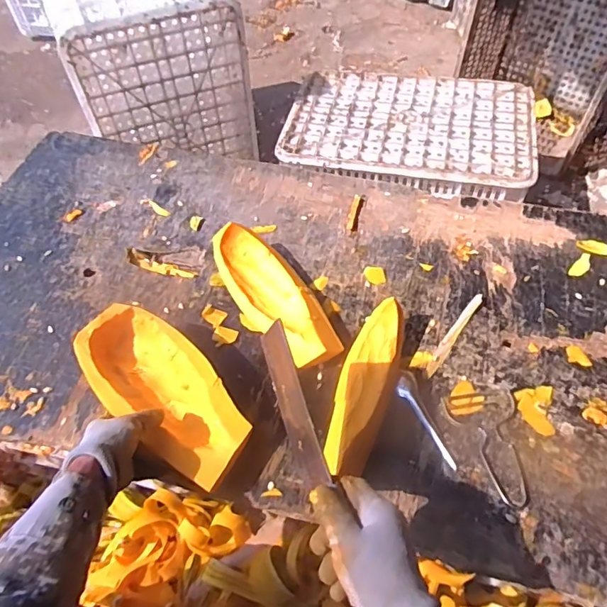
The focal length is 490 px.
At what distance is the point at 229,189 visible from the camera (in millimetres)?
944

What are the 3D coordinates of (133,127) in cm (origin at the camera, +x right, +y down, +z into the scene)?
(-37.8, -39.0, 108.5)

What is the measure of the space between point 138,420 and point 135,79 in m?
0.760

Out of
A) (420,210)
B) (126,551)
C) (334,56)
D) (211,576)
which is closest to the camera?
(211,576)

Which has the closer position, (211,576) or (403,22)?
(211,576)

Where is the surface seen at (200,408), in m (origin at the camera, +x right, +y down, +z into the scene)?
(-0.135, 0.137, 0.640)

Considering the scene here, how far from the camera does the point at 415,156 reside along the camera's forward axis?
989 millimetres

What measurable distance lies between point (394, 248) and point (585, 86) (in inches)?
39.11

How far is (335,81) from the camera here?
1.170 m

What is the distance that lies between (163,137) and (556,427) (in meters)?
0.980

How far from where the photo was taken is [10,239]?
901mm

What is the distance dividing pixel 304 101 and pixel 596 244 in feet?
2.269

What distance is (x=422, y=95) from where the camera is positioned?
1.109 metres

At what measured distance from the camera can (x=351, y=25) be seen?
1.885 meters

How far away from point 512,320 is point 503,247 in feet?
0.477

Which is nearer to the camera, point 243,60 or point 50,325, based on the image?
point 50,325

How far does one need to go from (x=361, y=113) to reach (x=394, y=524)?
0.919 m

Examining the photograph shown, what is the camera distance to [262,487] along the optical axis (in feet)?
2.026

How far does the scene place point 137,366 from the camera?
70.0 centimetres

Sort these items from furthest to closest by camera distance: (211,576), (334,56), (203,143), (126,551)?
(334,56)
(203,143)
(126,551)
(211,576)

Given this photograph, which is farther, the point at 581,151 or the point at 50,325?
the point at 581,151

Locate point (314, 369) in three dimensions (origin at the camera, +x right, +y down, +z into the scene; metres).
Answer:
(0.016, 0.094, 0.691)

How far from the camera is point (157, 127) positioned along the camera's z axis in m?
1.102
